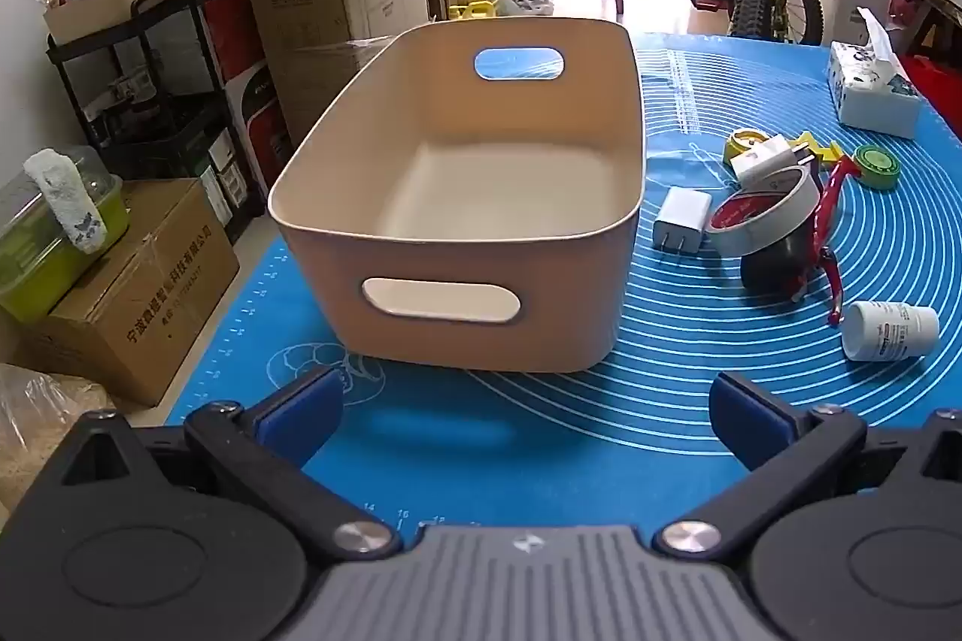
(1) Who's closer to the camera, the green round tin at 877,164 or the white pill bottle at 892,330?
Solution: white pill bottle
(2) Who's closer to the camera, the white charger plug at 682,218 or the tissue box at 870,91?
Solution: white charger plug
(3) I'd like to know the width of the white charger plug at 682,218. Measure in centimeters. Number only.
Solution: 3.5
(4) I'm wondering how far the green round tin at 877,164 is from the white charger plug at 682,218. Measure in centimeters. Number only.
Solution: 22.0
